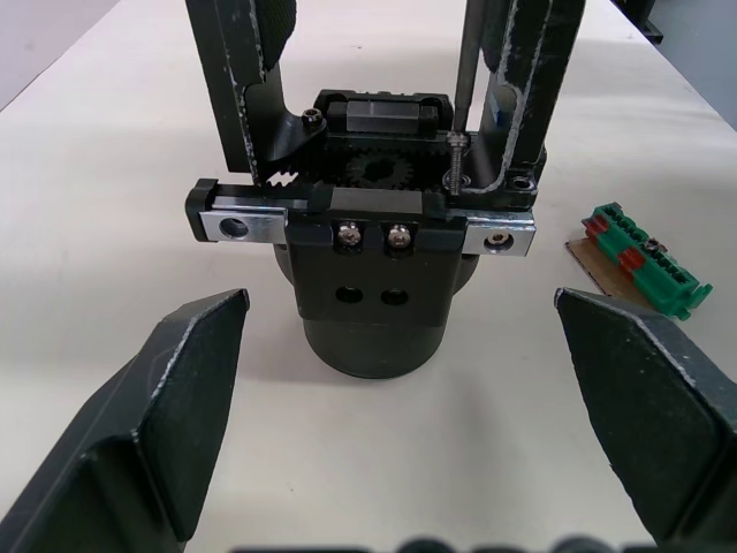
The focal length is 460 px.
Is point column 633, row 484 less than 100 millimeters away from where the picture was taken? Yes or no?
Yes
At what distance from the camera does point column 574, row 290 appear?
93 millimeters
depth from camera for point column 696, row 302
146 millimeters
